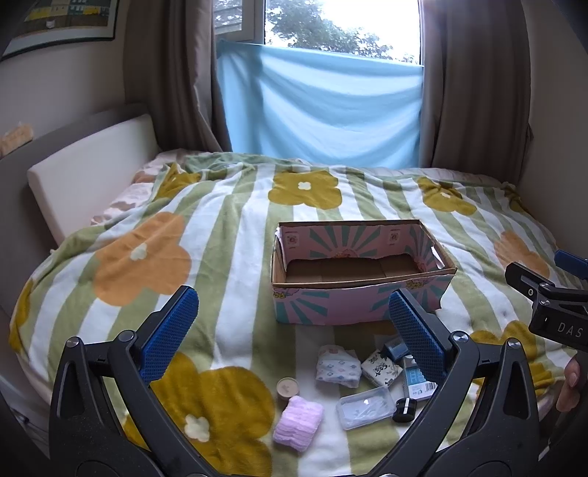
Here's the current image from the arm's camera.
Operator: Work out how far the round wooden-lidded jar near <287, 390> is from the camera's viewpoint. No need to be exact.
Robot: The scene depth at the round wooden-lidded jar near <287, 390> is 0.26 m.
Operator: Compare the depth of the blue sheet near <323, 110> and the point at <446, 273>. Which is farther?
Robot: Between the blue sheet near <323, 110> and the point at <446, 273>, the greater distance from the camera belongs to the blue sheet near <323, 110>.
Operator: Distance of the tissue pack near <380, 371> from the lens? No need to be exact.
Robot: The distance between the camera and the tissue pack near <380, 371> comes out to 0.28 m.
Operator: Camera distance of the point at <255, 121>? No need to be exact.
Robot: Looking through the camera, the point at <255, 121> is about 1.09 m away.
Operator: So how far is the blue sheet near <323, 110> from the round wooden-lidded jar near <287, 390>? No need to be exact.
Robot: Straight-line distance, the blue sheet near <323, 110> to the round wooden-lidded jar near <287, 390>: 1.15 m.
Operator: Tell me if the patterned folded cloth near <338, 367> is farther away than the point at <206, 214>. Yes or no?
Robot: No
Operator: What distance separates the tissue pack near <380, 371> from the patterned folded cloth near <338, 367>? No need to be exact.
Robot: The tissue pack near <380, 371> and the patterned folded cloth near <338, 367> are 0.07 m apart.
